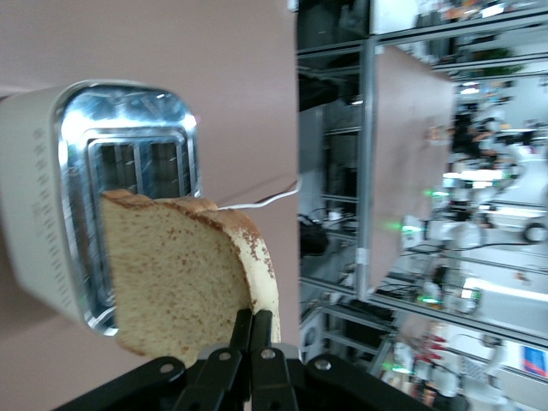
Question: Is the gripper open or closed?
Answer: The gripper looks closed, or nearly so, with its fingers close together at the bread.

Question: Estimate the camera's range to the bread located at (185, 279).
Answer: roughly 6.9in

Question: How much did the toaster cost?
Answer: I can't tell the toaster's price from the photo.

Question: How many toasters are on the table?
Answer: One toaster.

